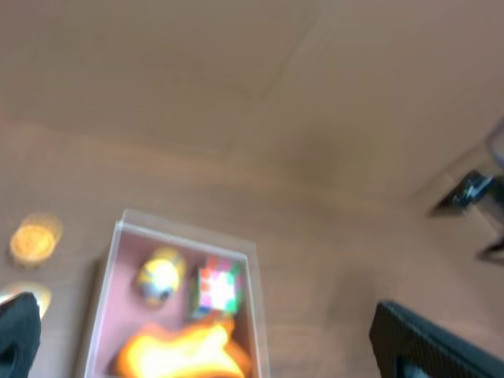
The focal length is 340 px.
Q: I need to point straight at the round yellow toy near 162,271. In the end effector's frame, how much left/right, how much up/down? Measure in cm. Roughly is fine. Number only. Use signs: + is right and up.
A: (-6, -22)
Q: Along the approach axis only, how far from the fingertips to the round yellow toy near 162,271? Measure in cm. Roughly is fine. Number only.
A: 29
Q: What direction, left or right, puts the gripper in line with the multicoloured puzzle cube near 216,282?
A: right
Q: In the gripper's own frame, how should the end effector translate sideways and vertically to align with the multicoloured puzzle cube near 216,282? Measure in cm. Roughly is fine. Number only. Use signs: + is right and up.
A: (1, -25)
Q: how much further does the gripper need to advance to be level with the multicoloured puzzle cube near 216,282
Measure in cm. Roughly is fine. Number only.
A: 30
